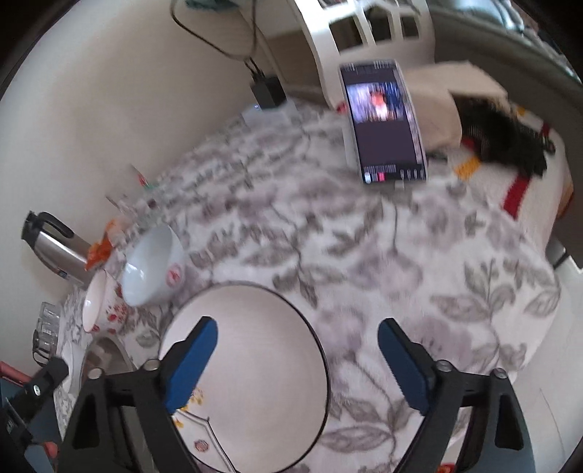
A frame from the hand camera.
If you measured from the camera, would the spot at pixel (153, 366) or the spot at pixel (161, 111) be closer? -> the spot at pixel (153, 366)
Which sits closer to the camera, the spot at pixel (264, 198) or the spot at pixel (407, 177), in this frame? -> the spot at pixel (407, 177)
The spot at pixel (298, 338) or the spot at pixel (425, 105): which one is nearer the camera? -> the spot at pixel (298, 338)
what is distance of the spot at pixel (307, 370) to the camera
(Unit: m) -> roughly 0.162 metres
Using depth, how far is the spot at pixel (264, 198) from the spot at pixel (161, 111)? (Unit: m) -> roughly 0.431 metres
